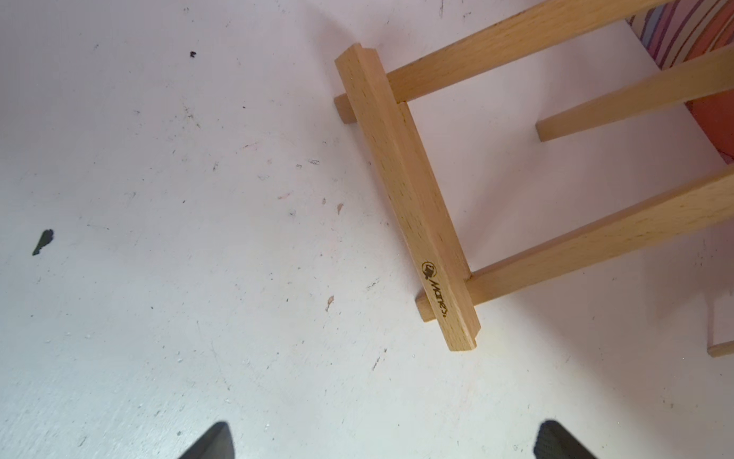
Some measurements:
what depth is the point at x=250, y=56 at The camera is 24.4 centimetres from the point at x=250, y=56.
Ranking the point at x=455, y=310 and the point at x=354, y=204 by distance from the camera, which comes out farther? That would be the point at x=354, y=204.
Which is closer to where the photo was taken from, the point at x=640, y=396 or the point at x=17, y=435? The point at x=17, y=435 is closest.
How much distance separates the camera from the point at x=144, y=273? 20.7 centimetres or so.
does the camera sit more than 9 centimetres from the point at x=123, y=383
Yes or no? Yes.
